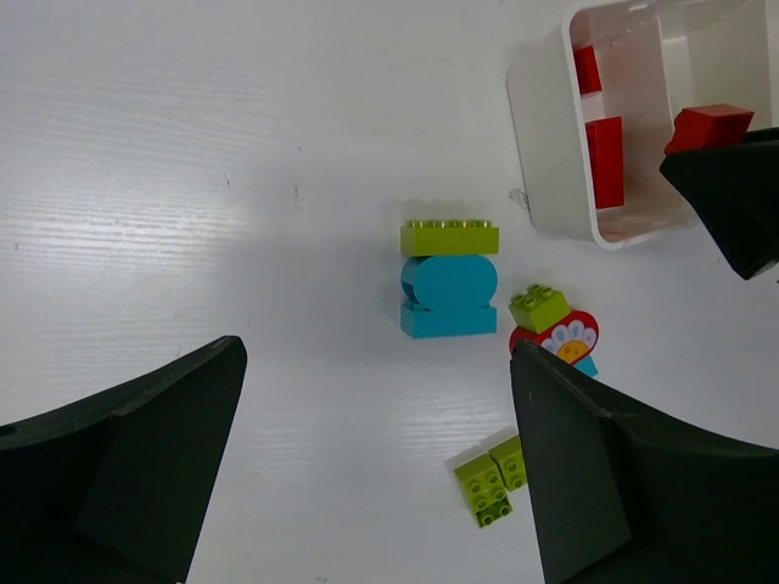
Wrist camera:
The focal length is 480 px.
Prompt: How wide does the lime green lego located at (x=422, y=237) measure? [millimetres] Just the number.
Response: 25

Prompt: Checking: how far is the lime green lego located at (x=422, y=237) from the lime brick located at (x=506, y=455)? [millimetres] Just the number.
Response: 192

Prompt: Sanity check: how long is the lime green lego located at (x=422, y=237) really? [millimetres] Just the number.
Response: 68

